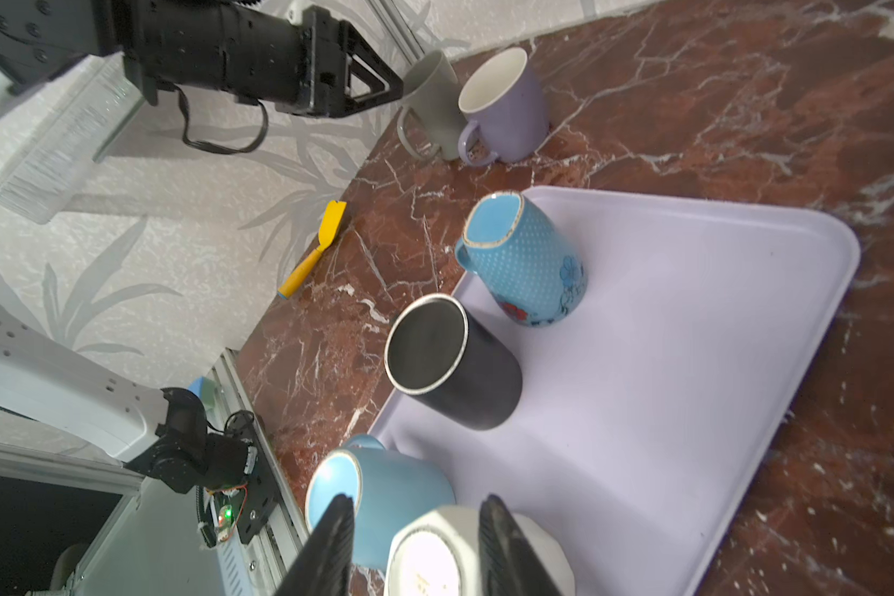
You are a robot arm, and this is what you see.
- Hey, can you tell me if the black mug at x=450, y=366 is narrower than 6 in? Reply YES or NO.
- YES
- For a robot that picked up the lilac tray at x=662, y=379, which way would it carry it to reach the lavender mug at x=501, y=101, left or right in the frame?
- Left
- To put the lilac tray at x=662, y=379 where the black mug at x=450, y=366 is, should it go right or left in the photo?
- Left
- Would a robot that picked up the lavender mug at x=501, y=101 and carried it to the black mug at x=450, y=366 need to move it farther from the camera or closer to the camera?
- Closer
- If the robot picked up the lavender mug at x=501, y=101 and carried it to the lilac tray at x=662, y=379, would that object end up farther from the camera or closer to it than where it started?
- Closer
